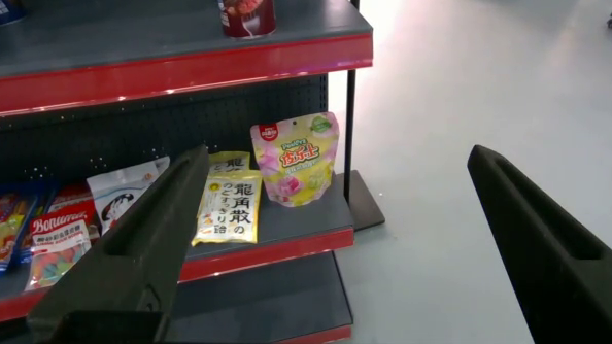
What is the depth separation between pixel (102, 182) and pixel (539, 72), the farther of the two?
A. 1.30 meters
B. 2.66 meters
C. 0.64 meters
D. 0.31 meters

A

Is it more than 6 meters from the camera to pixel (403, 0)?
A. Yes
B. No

B

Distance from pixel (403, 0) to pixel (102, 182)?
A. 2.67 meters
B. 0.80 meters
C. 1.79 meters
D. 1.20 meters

A

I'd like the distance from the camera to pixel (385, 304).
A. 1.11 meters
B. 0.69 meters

A

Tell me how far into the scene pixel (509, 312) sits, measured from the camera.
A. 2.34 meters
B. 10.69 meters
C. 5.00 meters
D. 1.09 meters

D

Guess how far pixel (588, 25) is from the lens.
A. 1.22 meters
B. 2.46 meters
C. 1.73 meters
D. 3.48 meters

B

